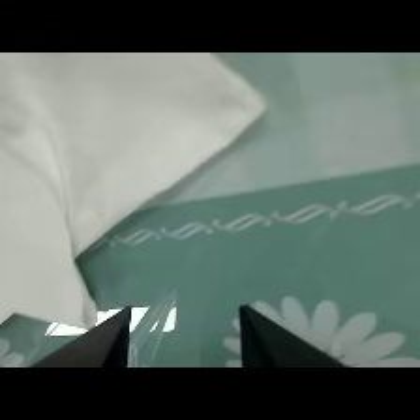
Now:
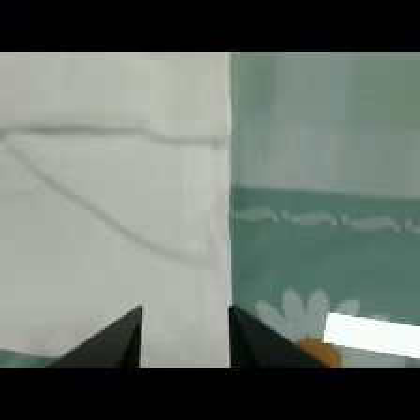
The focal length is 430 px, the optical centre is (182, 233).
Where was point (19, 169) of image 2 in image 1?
out of view
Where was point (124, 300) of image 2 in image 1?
hidden
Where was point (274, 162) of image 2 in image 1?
[199, 173]
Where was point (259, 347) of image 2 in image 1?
on the gripper
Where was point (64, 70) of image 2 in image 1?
out of view
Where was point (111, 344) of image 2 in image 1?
on the gripper
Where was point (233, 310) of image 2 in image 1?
on the gripper
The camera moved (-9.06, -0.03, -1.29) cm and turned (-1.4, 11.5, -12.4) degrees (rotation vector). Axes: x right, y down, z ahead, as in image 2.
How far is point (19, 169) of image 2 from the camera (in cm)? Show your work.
Same point in image 1: out of view, so can't triangulate
Depth by eye: about 31.4 cm
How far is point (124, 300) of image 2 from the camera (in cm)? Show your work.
Same point in image 1: hidden, so can't triangulate
Depth by eye: about 34.4 cm
